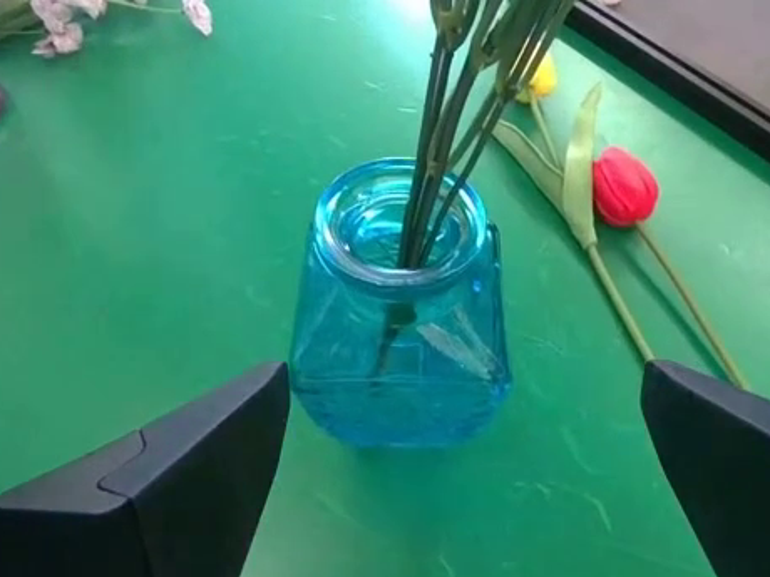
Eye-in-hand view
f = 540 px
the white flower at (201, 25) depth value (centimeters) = 39.8
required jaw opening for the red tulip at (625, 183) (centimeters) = 3.5
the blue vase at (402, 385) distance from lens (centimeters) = 16.2
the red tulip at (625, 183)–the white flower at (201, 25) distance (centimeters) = 32.4
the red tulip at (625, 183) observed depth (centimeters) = 29.9
